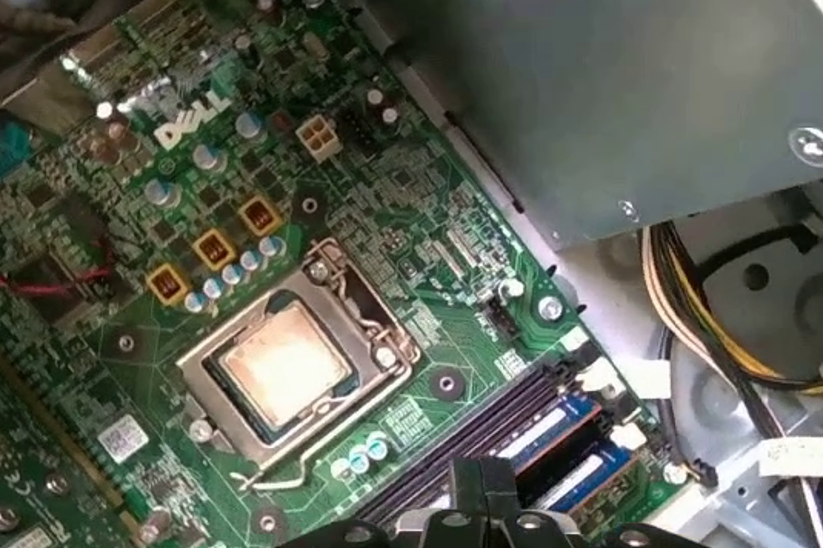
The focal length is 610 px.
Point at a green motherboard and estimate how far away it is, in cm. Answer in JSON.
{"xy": [253, 191], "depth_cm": 20.1}
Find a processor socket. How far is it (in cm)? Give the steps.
Pixel: (291, 373)
Edge pixels: (217, 432), (379, 298)
Apparent size = sqrt((379 - 217)^2 + (432 - 298)^2) = 210 px
Physical size: about 6.8 cm
Depth = focal length * physical size / apparent size = 610 * 6.8 / 210 = 19.8 cm
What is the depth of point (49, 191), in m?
0.196
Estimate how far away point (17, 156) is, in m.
0.192
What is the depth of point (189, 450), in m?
0.200
